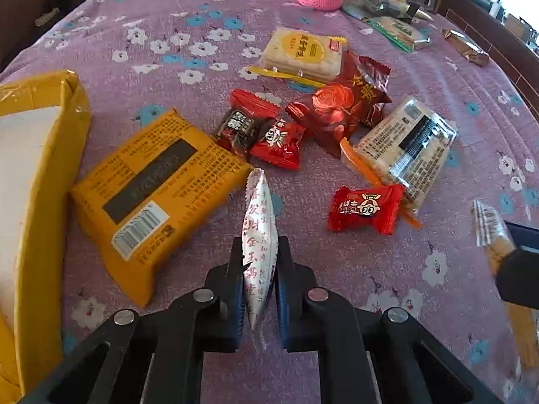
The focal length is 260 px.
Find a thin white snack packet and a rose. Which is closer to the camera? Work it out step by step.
Thin white snack packet: at (258, 234), depth ≈ 10.0 cm
Rose: at (333, 116), depth ≈ 16.5 cm
Comparison: 10.0 < 16.5
Answer: thin white snack packet
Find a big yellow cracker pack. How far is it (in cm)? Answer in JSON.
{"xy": [154, 196], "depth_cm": 12.3}
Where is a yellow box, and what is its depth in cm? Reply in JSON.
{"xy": [57, 154], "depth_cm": 11.5}
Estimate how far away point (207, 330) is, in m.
0.07
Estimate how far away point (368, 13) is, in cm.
33.6
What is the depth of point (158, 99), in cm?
19.1
